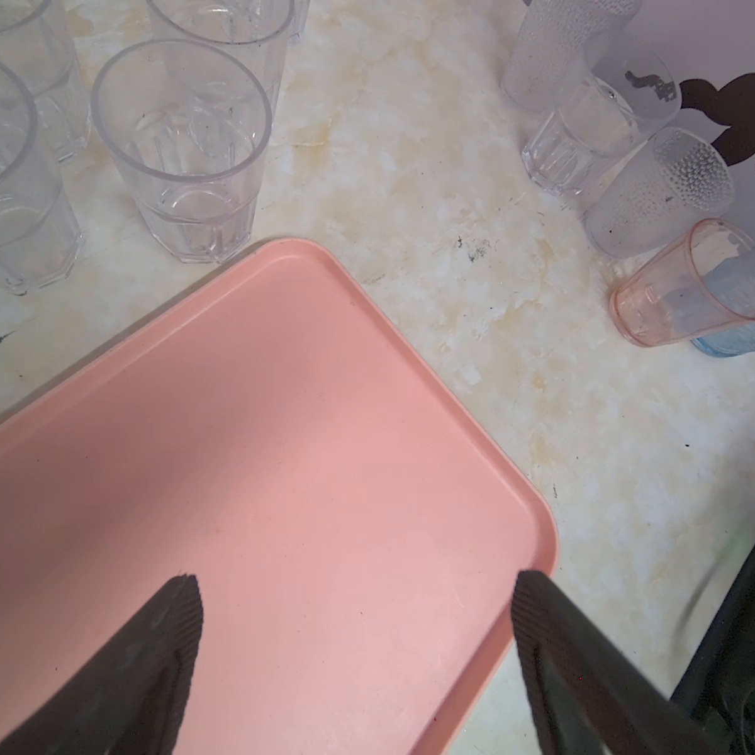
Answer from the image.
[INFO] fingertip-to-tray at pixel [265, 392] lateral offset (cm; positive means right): -5.2
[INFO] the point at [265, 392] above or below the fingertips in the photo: above
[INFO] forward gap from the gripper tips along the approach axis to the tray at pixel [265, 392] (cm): 16.6
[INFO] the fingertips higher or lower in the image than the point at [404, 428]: lower
